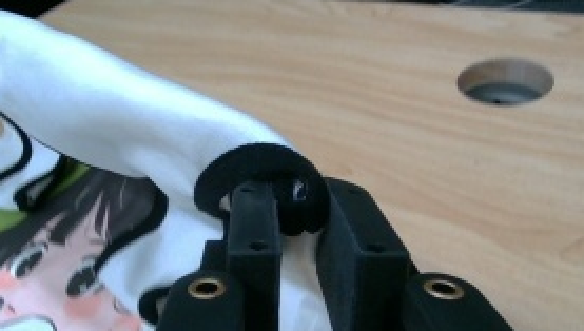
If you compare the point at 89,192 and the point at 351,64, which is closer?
the point at 89,192

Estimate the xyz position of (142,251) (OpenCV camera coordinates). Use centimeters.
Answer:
(-7.6, 4.4, 22.4)

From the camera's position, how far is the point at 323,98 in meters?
0.303

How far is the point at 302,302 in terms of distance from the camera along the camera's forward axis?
0.181 metres

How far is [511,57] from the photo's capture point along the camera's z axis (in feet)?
0.963

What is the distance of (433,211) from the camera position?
215mm

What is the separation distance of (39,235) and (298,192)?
0.700 feet

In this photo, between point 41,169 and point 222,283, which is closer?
point 222,283

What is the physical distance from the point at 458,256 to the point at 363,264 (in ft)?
0.446

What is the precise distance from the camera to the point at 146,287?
0.678ft

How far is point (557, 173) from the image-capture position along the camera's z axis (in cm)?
21.8

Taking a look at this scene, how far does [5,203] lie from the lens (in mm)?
279

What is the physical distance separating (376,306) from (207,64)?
0.328 m

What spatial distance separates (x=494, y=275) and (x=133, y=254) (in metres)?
0.165

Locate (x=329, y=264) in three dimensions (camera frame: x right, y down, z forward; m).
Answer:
(0.007, 0.020, 0.092)

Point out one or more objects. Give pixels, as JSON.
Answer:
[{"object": "cloth", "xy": [93, 100]}]

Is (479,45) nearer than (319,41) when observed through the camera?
Yes

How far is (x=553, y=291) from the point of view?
0.176m
